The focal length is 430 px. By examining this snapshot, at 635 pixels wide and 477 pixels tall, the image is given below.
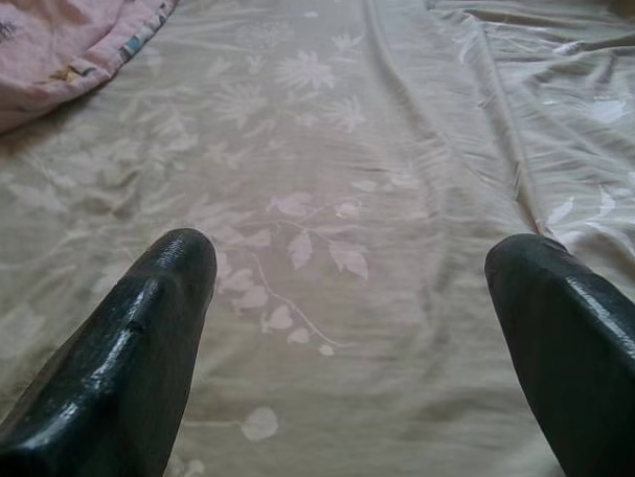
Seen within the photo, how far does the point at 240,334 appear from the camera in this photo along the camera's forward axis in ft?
1.014

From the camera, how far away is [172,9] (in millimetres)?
644

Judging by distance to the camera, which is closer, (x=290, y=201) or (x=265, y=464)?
(x=265, y=464)

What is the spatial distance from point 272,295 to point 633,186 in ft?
1.194

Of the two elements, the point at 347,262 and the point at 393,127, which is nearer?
the point at 347,262

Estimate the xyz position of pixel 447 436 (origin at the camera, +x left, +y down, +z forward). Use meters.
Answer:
(-0.082, 0.126, 0.267)

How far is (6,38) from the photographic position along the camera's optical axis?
0.529 metres

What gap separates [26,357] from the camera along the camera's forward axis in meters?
0.294

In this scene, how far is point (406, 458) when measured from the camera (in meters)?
0.260

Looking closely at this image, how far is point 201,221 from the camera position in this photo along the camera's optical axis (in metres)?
0.380

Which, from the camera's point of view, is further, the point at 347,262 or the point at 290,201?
the point at 290,201

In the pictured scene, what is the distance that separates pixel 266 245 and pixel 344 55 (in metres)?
0.339

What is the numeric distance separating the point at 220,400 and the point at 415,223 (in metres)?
0.217

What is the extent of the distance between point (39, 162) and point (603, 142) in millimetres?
596

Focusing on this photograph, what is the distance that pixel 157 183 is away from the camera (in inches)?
16.13

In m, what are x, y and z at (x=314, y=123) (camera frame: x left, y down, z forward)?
(0.004, -0.130, 0.476)

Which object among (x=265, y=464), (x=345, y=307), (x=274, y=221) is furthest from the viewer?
(x=274, y=221)

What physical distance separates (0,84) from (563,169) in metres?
0.572

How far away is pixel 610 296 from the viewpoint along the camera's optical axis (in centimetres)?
6.8

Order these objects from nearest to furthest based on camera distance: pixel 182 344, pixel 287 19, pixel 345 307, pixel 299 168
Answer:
pixel 182 344
pixel 345 307
pixel 299 168
pixel 287 19

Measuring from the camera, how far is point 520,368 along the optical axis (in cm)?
8.8

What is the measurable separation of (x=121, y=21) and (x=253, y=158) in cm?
33.6

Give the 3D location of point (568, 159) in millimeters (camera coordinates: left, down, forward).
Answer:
(-264, -83, 437)
